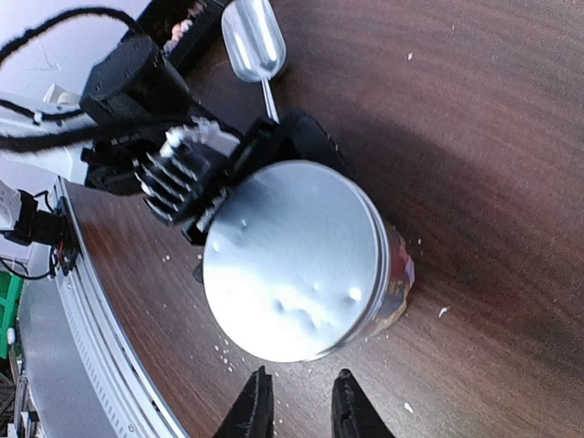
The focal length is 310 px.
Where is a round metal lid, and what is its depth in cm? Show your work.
Position in the image: (290, 265)
Endpoints: (291, 161), (291, 361)
Apparent size = 361 − 161 = 200 px
Actual size ≈ 8.2 cm
Depth = focal length × actual size ÷ apparent size = 310 × 8.2 ÷ 200 = 12.7 cm
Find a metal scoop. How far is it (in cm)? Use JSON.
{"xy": [252, 36], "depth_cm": 27.7}
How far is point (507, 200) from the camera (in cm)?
17.2
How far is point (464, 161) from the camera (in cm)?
19.2
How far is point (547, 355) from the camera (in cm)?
13.4
